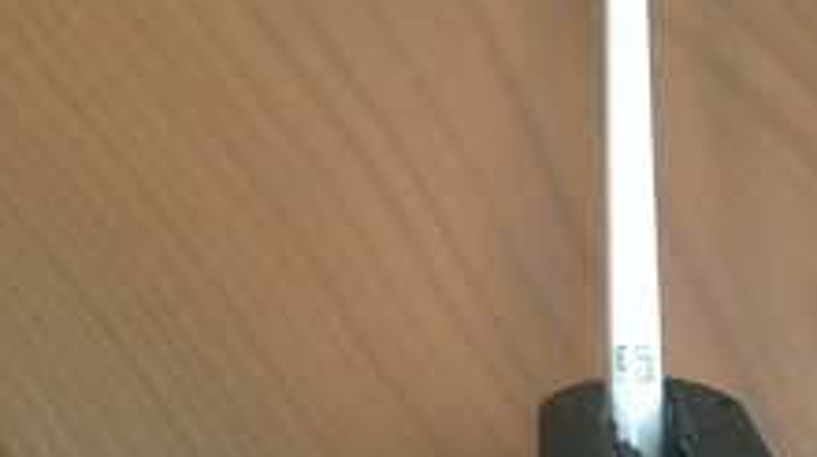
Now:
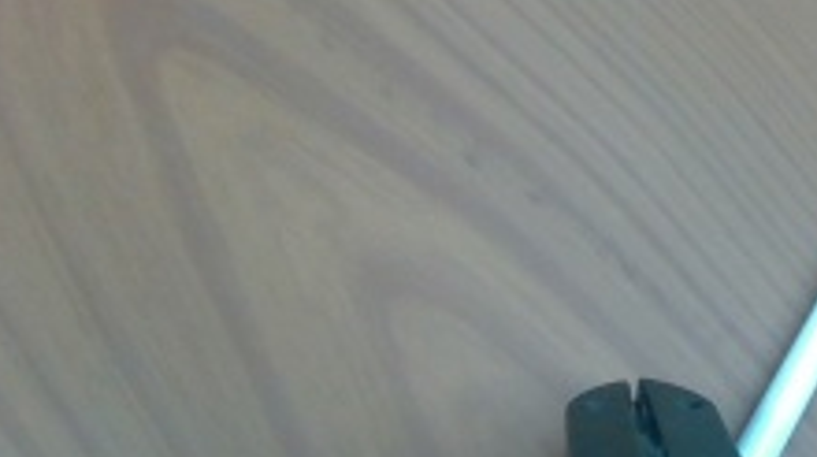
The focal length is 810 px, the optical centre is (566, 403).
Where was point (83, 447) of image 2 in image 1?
[349, 88]
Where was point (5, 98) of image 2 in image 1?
out of view
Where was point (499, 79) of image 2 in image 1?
out of view
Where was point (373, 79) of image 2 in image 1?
out of view
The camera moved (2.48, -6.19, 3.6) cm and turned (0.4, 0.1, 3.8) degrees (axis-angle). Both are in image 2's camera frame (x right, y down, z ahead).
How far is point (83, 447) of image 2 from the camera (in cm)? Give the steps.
Same point in image 1: (349, 88)
Lens distortion: small
With the camera's turn undone = (349, 88) rotated by (-0.4, -0.1, -3.8) degrees = (328, 109)
Disparity in y = 109 - 447 = -338 px
Pixels from centre = 109 - 403 = -294 px
Depth = (focal length * move down - pixels from centre * move ahead) / disparity = (810 * (-6.19) - (-294) * 3.6) / (-338) = (-5013.9 - (-1058.4)) / (-338) = -3955.5 / (-338) = 11.7 cm
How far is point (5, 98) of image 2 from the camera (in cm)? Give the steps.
Same point in image 1: out of view, so can't triangulate
Depth by eye ~ 12.5 cm
